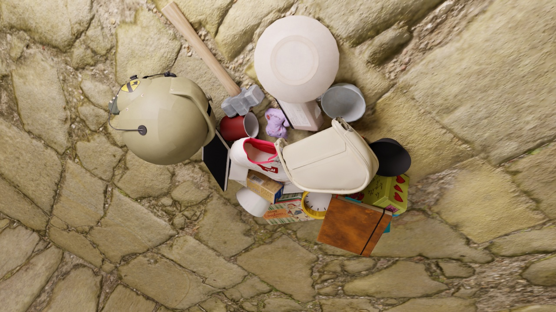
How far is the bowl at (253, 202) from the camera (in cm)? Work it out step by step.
Opposite edges: (236, 192), (266, 211)
Physical span ≈ 11.4 cm
Span in pixels = √((266 − 236)² + (211 − 192)²) = 36 px
Focal length ≈ 400 px
Depth = focal length × physical span / span in pixels = 400 × 11.4 / 36 = 126.7 cm
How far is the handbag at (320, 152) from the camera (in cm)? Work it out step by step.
Opposite edges: (287, 177), (370, 146)
Physical span ≈ 22.1 cm
Span in pixels = √((370 − 287)² + (177 − 146)²) = 89 px
Depth = focal length × physical span / span in pixels = 400 × 22.1 / 89 = 99.3 cm
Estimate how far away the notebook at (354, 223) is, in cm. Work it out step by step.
Opposite edges: (324, 216), (381, 235)
Physical span ≈ 16.8 cm
Span in pixels = √((381 − 324)² + (235 − 216)²) = 60 px
Depth = focal length × physical span / span in pixels = 400 × 16.8 / 60 = 112.0 cm
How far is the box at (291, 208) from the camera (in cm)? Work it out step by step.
Opposite edges: (263, 216), (313, 219)
Physical span ≈ 17.0 cm
Span in pixels = √((313 − 263)² + (219 − 216)²) = 50 px
Depth = focal length × physical span / span in pixels = 400 × 17.0 / 50 = 136.0 cm
